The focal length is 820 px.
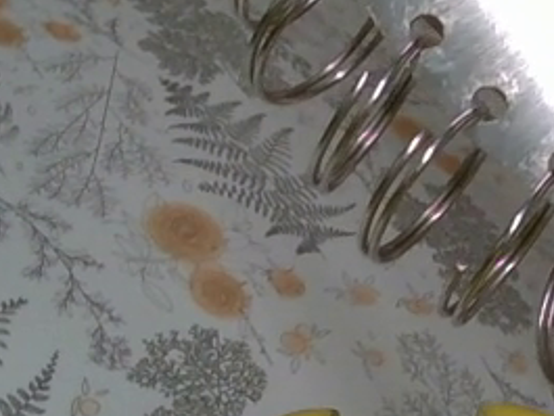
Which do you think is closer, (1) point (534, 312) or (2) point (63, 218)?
(2) point (63, 218)

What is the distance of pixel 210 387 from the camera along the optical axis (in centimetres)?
35.9

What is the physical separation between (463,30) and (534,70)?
0.042 ft

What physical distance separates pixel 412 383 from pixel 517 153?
11.75 inches

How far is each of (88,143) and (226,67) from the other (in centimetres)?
14.7

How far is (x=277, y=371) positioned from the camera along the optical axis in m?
0.378

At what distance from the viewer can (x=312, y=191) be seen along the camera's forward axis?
49.5 cm

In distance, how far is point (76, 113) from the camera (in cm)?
46.3

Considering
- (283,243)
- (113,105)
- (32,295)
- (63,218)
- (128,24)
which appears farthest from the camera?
(128,24)

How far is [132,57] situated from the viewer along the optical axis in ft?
1.739

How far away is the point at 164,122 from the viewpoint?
489 mm

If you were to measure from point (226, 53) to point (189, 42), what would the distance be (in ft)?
0.088

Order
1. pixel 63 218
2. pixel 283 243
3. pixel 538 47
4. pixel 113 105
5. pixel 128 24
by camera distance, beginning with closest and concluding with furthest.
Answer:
pixel 538 47 → pixel 63 218 → pixel 283 243 → pixel 113 105 → pixel 128 24

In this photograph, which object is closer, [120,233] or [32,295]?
[32,295]

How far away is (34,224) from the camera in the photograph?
0.391m

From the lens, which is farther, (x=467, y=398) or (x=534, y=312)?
(x=534, y=312)

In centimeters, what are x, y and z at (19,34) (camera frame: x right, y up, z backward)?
(-15.0, 10.3, -50.0)

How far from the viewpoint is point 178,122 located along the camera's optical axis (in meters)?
0.495

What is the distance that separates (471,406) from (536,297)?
122mm

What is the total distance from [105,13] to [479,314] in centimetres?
31.4

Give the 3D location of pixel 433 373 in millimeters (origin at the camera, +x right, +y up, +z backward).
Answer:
(80, -83, -415)

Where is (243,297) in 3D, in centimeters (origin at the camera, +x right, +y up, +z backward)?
(-1.5, -4.3, -40.6)

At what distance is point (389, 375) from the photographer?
40.2 centimetres
